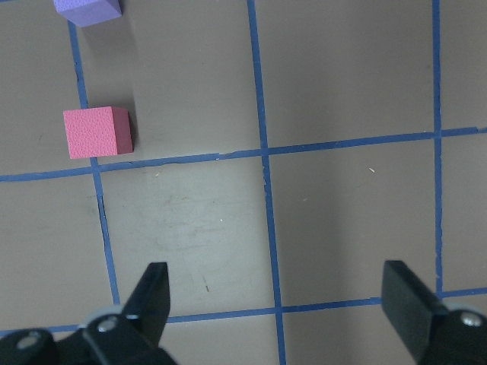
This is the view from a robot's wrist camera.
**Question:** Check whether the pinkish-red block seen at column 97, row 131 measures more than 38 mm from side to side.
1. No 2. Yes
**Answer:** 2

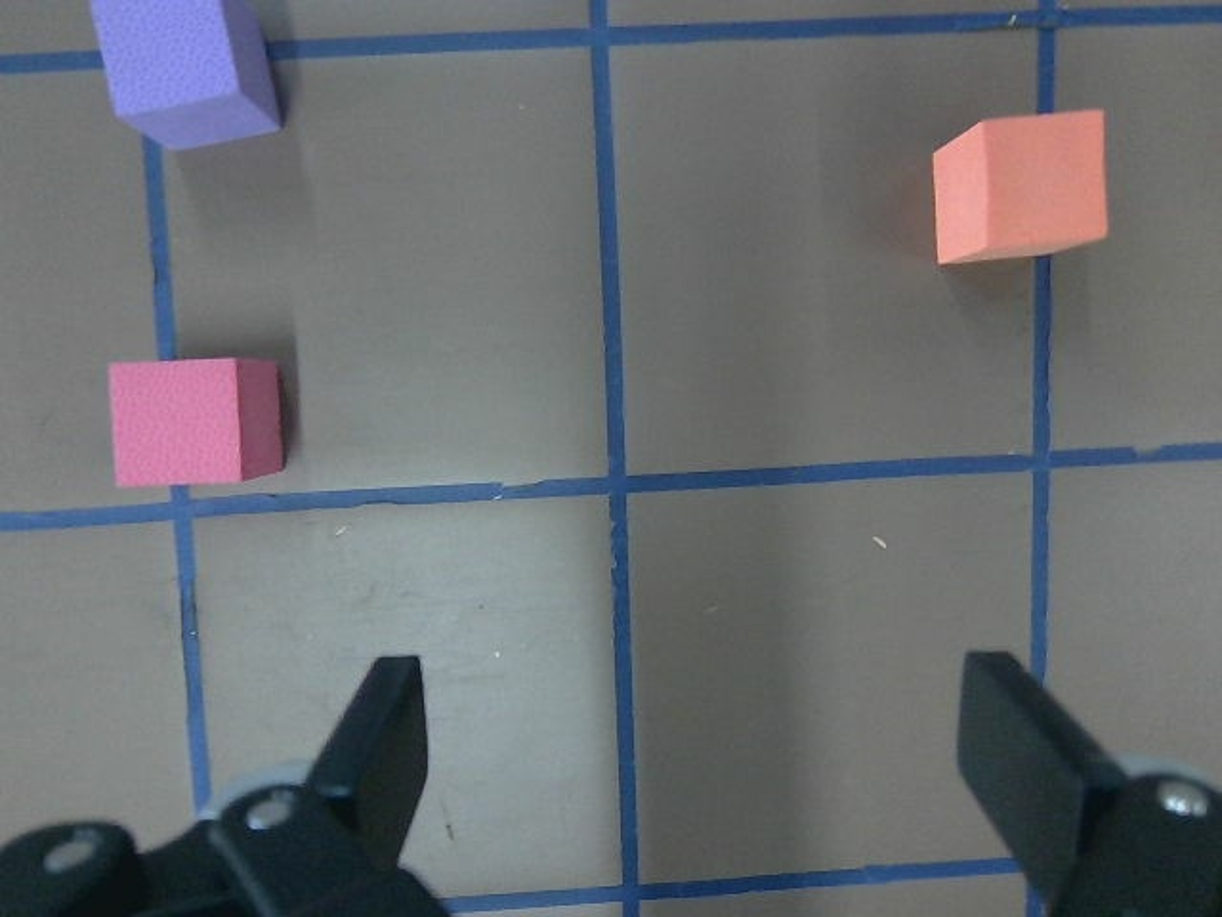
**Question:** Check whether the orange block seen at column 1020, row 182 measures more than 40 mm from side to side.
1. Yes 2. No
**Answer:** 1

